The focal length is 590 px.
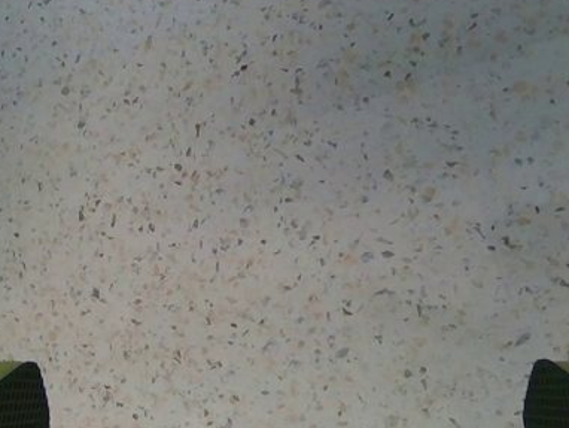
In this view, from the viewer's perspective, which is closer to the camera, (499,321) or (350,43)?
(499,321)

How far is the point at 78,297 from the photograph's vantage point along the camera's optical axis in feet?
0.75

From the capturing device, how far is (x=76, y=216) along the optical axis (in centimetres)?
23.1

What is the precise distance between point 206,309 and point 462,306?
0.283 ft

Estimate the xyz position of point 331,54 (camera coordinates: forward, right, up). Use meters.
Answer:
(0.193, 0.016, 0.054)

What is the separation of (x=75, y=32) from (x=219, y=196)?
10.0 cm

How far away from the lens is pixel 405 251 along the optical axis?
0.593 feet

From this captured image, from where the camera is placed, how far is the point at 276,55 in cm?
20.1

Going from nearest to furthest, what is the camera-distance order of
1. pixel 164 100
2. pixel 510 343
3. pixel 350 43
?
pixel 510 343
pixel 350 43
pixel 164 100

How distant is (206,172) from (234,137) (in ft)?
0.05

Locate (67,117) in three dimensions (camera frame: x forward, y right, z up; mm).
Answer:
(236, -89, 40)

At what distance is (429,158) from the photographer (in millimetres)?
180

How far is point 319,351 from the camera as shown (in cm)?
19.0

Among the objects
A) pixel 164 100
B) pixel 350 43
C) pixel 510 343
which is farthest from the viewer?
pixel 164 100

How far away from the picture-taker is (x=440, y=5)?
180 mm

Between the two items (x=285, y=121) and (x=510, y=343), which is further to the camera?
(x=285, y=121)

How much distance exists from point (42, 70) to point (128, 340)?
0.392ft

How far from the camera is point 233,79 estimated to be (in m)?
0.21

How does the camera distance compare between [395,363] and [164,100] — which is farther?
[164,100]

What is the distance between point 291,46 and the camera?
19.9cm

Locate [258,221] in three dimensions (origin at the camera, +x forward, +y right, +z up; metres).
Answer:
(0.201, -0.009, -0.002)

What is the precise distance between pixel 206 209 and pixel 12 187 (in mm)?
96

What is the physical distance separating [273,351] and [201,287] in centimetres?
3.4
